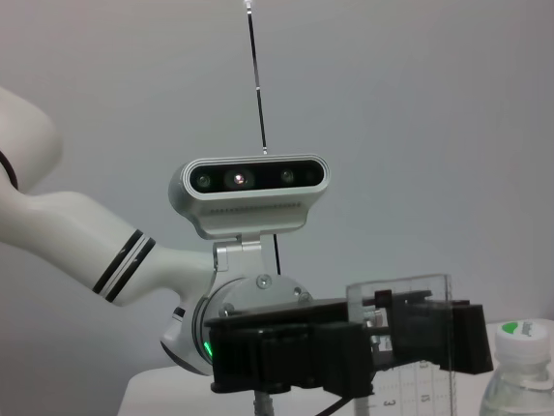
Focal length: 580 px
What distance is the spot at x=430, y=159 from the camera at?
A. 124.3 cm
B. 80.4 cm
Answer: B. 80.4 cm
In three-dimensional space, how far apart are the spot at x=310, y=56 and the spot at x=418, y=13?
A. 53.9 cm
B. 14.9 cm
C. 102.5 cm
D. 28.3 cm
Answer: B. 14.9 cm
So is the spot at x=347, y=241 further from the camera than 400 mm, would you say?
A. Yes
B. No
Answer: A. Yes
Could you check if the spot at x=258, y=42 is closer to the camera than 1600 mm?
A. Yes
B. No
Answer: A. Yes
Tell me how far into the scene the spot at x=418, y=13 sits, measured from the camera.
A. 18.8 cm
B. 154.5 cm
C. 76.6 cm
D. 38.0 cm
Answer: C. 76.6 cm
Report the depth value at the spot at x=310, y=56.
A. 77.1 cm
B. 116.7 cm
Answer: A. 77.1 cm
